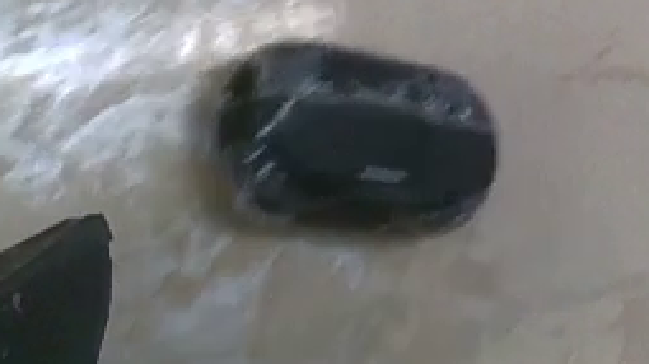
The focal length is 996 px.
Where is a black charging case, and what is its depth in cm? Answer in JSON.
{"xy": [359, 141], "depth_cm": 20.8}
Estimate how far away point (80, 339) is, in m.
0.133
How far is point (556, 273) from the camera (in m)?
0.260
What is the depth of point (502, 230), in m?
0.252
